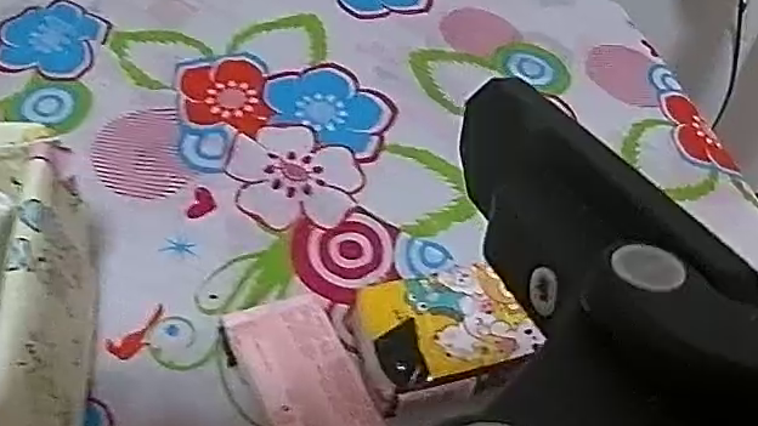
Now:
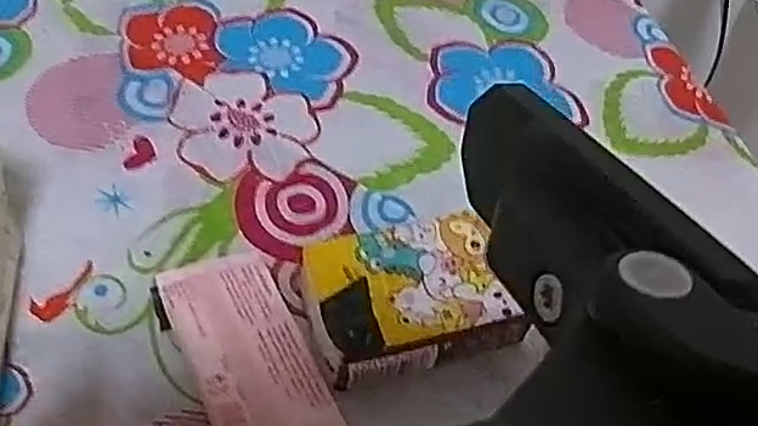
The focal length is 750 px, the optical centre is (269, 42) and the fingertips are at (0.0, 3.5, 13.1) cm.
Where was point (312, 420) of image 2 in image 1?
out of view
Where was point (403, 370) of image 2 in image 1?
[446, 399]
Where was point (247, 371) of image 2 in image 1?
[310, 402]
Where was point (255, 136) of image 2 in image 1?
[306, 187]
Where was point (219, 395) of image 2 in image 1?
[286, 424]
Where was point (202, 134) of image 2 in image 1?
[257, 185]
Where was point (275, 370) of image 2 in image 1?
[334, 400]
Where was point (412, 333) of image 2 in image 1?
[454, 366]
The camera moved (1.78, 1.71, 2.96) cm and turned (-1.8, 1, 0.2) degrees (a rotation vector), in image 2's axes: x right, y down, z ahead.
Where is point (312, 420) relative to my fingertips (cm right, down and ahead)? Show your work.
Match in image 1: out of view, so can't triangulate
Depth by eye: about 21.6 cm
Right of the camera: about 1.4 cm
Down from the camera: about 12.0 cm
Offset = (right, down, depth) - fingertips = (1.4, 12.0, 21.6) - (0.0, 3.5, 13.1) = (1.4, 8.5, 8.5) cm
Between the fingers? no
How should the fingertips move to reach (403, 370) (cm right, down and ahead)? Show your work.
Match in image 1: (446, 399)
Lens distortion: too large to triangulate
Depth by eye: about 23.1 cm
Right of the camera: about 4.5 cm
Down from the camera: about 11.0 cm
Offset = (right, down, depth) - fingertips = (4.5, 11.0, 23.1) - (0.0, 3.5, 13.1) = (4.5, 7.5, 10.0) cm
Between the fingers? no
